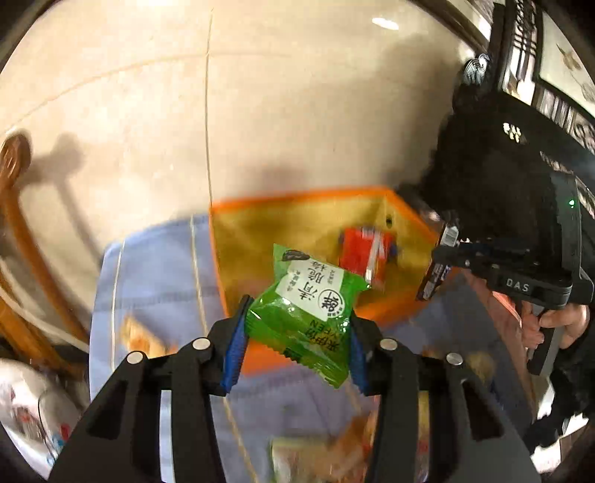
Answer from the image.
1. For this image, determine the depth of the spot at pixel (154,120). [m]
~0.263 m
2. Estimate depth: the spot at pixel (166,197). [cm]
~36.2 cm
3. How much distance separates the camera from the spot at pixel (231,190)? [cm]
~40.2 cm
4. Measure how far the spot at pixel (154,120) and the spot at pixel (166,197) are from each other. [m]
~0.144 m
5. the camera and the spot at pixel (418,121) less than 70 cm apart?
yes
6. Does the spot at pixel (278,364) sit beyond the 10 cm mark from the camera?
yes
